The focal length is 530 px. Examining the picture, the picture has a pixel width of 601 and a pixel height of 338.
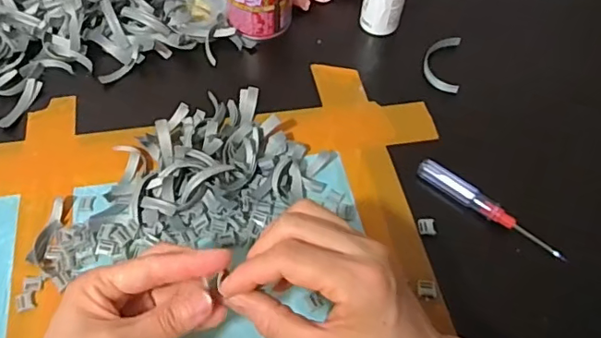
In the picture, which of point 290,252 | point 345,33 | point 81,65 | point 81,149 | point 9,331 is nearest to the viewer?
point 290,252

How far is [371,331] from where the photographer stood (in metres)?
0.28

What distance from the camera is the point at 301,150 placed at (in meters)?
0.45

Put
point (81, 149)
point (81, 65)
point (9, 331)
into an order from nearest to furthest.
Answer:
point (9, 331) < point (81, 149) < point (81, 65)

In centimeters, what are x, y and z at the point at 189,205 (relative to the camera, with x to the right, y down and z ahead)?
(-8.6, 2.8, 41.2)

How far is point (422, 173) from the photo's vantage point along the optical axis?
0.45 metres

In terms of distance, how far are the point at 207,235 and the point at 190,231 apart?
1.3 centimetres

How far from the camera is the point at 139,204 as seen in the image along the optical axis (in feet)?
1.33

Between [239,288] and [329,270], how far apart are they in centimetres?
5.2

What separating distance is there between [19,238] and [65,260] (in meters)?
0.04

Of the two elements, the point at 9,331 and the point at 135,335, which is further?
the point at 9,331

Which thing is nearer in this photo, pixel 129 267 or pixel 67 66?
pixel 129 267

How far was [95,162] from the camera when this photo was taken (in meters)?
0.45

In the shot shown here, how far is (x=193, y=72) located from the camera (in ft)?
1.68

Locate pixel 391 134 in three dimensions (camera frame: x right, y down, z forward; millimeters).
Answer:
(79, -31, 468)

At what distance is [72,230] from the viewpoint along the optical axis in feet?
1.32

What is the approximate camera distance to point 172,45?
0.51 meters

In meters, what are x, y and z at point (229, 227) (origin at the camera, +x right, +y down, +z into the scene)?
(-0.055, 0.044, 0.408)

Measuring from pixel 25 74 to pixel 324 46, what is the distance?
299mm

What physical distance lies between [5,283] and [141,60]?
231mm

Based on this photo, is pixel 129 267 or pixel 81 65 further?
pixel 81 65

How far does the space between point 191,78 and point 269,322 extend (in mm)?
294

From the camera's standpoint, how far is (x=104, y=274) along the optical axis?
0.30m
